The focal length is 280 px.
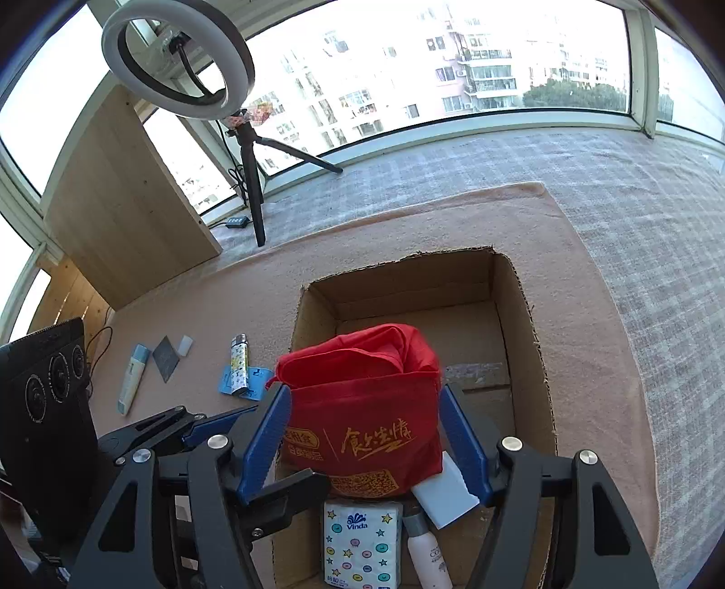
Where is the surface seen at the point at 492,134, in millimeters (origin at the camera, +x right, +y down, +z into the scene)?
(227, -319, 380)

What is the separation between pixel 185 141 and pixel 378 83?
37.4 cm

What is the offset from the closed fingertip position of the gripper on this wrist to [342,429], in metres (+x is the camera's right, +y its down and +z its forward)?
(-0.012, 0.021, 0.003)

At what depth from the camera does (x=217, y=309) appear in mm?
383

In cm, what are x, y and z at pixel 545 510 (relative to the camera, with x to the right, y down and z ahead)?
(10.2, 10.9, 10.2)

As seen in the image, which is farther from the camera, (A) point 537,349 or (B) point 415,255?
(B) point 415,255

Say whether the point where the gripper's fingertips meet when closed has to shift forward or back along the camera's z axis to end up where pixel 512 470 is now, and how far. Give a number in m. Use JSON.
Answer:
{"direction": "back", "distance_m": 0.069}

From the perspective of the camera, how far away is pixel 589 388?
0.17 m

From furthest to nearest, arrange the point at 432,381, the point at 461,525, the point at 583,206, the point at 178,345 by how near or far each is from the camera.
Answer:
the point at 178,345
the point at 583,206
the point at 461,525
the point at 432,381

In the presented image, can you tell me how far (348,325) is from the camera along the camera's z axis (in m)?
0.28

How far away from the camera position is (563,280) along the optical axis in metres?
0.22

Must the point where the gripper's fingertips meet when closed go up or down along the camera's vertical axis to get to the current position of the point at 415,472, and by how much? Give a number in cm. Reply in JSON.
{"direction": "down", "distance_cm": 5.7}

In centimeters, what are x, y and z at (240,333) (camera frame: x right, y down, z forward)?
(-16.0, 2.4, 33.7)

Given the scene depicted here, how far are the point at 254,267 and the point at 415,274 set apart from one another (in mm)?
275

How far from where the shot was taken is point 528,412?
0.15m

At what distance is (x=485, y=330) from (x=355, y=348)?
0.455 feet

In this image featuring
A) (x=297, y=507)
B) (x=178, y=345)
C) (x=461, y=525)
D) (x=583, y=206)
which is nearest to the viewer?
(x=297, y=507)

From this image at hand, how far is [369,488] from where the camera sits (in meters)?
0.14

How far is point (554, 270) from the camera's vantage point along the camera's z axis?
227mm

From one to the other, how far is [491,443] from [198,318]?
0.44 m

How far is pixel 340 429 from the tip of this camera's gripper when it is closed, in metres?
0.03

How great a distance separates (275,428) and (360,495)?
9.1 centimetres

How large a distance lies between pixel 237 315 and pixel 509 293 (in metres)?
0.33

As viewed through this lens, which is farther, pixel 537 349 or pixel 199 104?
pixel 199 104

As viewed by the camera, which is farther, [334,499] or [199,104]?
[199,104]

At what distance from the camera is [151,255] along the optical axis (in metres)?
0.47

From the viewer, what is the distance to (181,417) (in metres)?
0.15
